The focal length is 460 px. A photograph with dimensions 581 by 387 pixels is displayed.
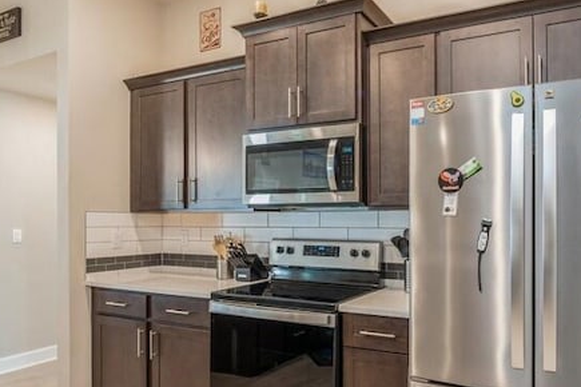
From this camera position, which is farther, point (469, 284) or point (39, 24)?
point (39, 24)

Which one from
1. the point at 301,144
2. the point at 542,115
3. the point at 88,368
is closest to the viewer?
the point at 542,115

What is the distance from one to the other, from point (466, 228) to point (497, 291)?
25 cm

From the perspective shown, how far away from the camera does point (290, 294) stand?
8.12 feet

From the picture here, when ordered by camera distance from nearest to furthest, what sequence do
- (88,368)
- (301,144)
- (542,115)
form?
1. (542,115)
2. (301,144)
3. (88,368)

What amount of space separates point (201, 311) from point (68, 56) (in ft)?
6.30

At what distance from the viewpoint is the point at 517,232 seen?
5.05ft

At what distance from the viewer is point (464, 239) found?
164cm

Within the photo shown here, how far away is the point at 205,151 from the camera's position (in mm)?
3262

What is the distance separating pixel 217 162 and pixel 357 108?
1.13 meters

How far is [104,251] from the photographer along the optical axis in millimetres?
3407

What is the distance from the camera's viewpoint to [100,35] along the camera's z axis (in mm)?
3495

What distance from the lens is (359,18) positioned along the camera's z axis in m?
2.53

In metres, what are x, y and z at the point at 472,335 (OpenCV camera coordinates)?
(0.66, 0.52, 1.60)

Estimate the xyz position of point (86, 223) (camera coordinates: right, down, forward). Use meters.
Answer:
(-1.36, 0.21, 3.31)

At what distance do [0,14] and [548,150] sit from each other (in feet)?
12.9

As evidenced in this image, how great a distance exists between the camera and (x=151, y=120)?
11.6 ft

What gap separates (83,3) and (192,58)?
78cm

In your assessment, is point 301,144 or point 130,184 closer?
point 301,144

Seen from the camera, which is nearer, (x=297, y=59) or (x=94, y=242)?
(x=297, y=59)

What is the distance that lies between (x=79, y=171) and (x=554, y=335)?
9.82 feet

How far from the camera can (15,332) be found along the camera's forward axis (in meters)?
4.33

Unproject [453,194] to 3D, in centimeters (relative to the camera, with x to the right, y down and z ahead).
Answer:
(61, 0, 168)
